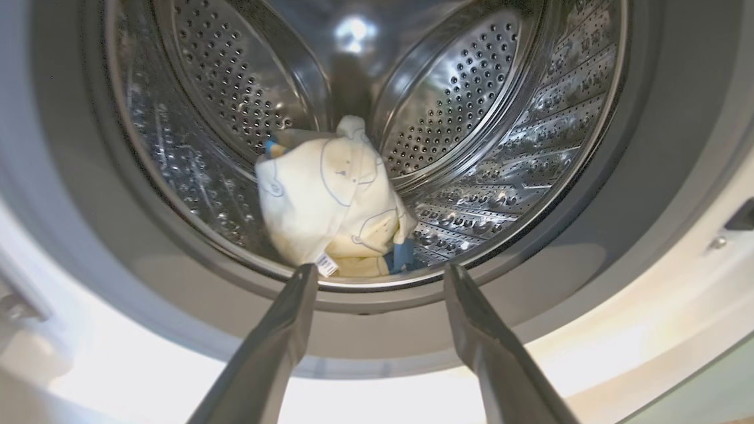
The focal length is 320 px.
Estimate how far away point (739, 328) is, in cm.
23.0
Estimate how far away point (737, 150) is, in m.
0.14
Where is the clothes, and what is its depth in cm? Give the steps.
Position in the image: (331, 201)
Endpoints: (272, 242), (391, 183)
Size in pixels = √((391 - 272)² + (242 - 183)²) = 133 px
Real size ≈ 12.9 cm
Distance = focal length × real size / size in pixels = 320 × 12.9 / 133 = 31.0 cm
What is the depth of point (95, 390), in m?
0.21
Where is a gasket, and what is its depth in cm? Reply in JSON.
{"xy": [656, 162], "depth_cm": 16.4}
